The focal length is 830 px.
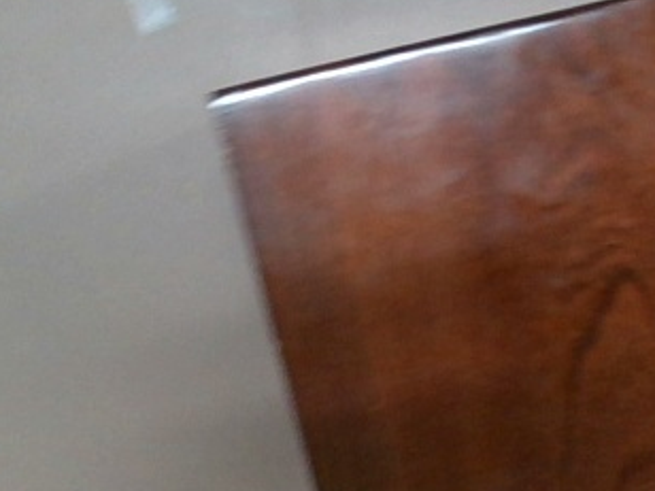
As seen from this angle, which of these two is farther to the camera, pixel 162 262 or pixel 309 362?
pixel 162 262

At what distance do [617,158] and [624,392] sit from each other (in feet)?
0.34

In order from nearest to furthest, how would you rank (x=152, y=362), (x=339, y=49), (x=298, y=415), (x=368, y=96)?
(x=368, y=96)
(x=298, y=415)
(x=339, y=49)
(x=152, y=362)

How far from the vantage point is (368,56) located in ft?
1.14

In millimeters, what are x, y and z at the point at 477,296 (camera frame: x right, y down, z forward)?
(66, 22, 359)

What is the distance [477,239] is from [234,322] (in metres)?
0.27

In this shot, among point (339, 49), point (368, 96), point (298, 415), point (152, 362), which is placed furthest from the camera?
point (152, 362)

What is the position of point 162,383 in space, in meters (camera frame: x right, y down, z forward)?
(-0.117, 0.099, 0.592)

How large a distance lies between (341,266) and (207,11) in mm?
264

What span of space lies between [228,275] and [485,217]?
0.27 meters

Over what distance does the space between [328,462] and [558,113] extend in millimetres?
185

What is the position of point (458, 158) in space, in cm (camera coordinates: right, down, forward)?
(5.6, -3.7, 35.1)

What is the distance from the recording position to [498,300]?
0.36 m

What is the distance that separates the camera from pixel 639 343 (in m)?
0.36

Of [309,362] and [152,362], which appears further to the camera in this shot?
[152,362]

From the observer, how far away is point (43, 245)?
1.903ft

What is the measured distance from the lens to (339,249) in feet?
1.18

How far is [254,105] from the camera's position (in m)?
0.35

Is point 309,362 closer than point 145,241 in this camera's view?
Yes

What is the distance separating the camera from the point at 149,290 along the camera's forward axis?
0.58 meters

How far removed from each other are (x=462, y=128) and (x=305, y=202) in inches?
2.91

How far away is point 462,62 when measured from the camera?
34.4 cm

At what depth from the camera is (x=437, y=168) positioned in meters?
0.35
